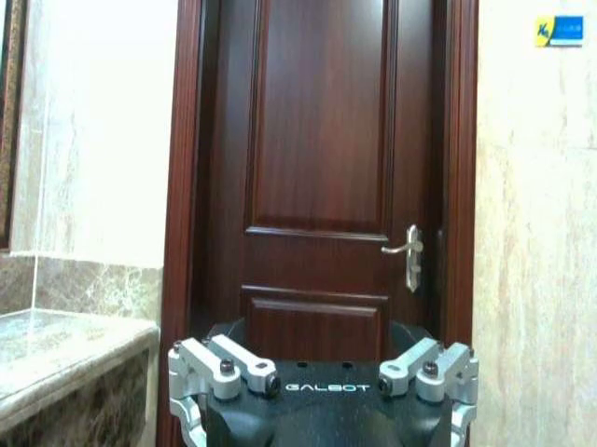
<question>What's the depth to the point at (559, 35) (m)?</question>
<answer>0.811m</answer>
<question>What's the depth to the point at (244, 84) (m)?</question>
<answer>0.950m</answer>
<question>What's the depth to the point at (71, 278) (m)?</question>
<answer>0.825m</answer>
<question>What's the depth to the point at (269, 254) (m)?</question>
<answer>0.914m</answer>
